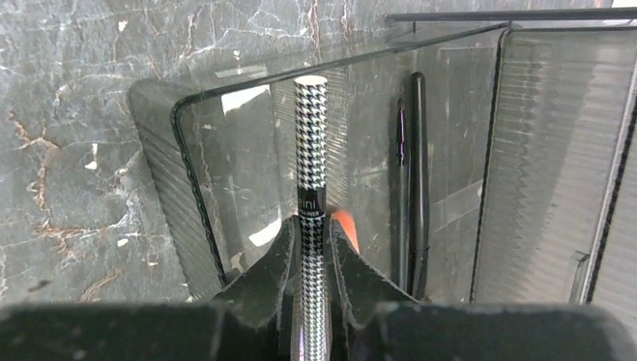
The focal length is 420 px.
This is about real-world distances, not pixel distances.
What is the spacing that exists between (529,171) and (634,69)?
0.053 metres

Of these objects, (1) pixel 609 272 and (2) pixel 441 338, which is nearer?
(2) pixel 441 338

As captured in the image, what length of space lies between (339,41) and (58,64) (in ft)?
0.375

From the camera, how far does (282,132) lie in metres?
0.185

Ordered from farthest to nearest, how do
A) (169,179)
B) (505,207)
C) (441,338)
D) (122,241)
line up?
(505,207) > (122,241) > (169,179) > (441,338)

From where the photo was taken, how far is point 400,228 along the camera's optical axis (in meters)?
0.251

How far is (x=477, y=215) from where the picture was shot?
0.666 ft

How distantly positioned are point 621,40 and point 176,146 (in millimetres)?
146

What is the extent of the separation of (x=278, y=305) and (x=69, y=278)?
0.108m

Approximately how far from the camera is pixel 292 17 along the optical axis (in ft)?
0.568

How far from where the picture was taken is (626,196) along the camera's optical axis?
0.488 ft

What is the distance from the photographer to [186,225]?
0.141 meters

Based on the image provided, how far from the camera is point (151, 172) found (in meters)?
0.150

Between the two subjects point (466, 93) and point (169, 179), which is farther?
point (466, 93)

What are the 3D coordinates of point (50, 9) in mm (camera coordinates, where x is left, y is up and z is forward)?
(79, 50, 121)

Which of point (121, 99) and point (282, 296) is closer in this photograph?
point (282, 296)

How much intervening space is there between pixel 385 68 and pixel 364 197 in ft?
0.229

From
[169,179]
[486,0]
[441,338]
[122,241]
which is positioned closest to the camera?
[441,338]

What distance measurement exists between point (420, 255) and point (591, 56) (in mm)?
145

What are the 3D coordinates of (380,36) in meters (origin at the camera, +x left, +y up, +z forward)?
(-0.031, 0.072, 0.207)

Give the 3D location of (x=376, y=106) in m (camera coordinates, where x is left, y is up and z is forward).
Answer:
(-0.030, 0.038, 0.217)

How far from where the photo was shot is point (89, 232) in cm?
14.6

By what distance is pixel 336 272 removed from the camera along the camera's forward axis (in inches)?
3.68
